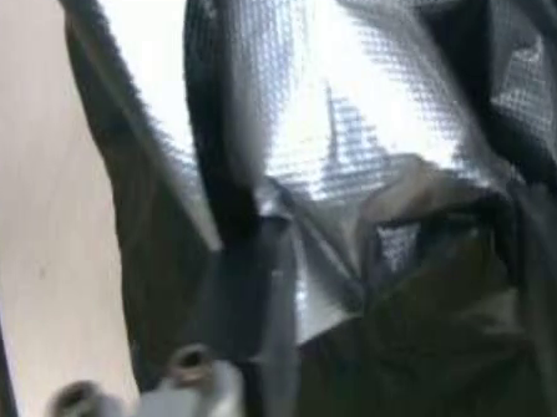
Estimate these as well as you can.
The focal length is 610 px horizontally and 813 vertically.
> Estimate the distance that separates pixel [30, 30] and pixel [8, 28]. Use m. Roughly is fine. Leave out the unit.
0.06
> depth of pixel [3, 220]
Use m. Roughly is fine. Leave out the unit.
0.68
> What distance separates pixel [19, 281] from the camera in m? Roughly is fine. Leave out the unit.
0.64
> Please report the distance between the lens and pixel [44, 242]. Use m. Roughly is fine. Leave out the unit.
0.60
